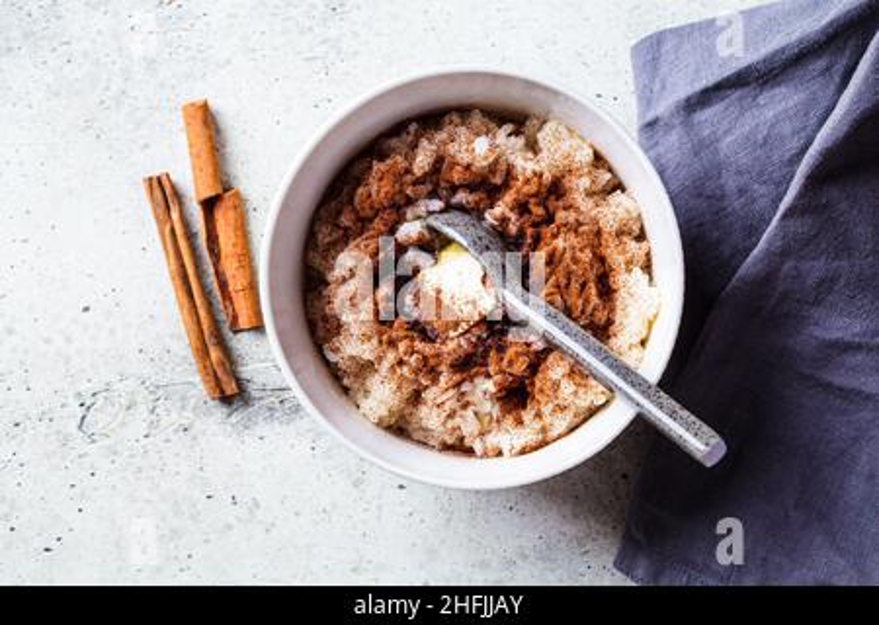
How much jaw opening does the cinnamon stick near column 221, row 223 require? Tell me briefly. Somewhere near 0.7 inches.
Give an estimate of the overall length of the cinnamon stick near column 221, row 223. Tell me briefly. 3.7 inches.
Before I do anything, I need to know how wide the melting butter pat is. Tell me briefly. Something like 1.2 inches.
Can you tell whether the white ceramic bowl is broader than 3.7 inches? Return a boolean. true
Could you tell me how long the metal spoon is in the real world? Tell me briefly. About 5.1 inches, I think.
